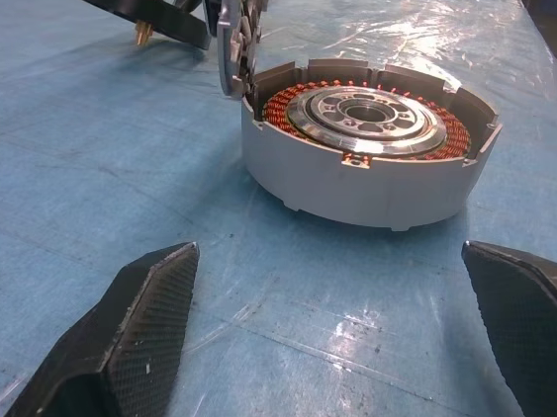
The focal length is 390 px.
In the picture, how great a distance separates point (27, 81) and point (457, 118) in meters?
0.215

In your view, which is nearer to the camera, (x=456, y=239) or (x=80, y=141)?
(x=456, y=239)

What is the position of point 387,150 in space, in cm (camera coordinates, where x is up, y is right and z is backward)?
(1.8, 3.5, -12.5)

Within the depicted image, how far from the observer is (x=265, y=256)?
119 mm

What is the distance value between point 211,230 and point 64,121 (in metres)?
0.103

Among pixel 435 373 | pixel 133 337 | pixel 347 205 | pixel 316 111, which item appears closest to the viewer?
pixel 133 337

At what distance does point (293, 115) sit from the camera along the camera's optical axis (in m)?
0.141

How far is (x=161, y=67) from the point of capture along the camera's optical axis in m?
0.239

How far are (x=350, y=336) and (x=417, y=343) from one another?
0.057 ft

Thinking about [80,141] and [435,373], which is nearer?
[435,373]

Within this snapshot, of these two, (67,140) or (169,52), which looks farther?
(169,52)

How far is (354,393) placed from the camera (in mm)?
87

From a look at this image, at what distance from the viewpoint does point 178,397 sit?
8.4cm

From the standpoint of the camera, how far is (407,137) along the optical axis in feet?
0.441

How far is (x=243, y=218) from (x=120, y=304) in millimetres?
67

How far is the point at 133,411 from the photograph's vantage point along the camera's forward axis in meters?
0.064

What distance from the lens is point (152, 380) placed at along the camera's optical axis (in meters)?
0.073

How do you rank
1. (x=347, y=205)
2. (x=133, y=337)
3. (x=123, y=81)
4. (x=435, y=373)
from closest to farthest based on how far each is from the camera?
(x=133, y=337) → (x=435, y=373) → (x=347, y=205) → (x=123, y=81)

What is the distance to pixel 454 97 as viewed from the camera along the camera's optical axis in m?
0.158

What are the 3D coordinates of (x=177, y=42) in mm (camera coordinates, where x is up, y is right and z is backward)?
(116, -70, -276)

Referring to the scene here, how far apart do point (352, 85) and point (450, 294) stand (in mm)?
101

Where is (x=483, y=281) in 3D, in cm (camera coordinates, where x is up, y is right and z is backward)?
(-1.8, 4.9, -9.2)
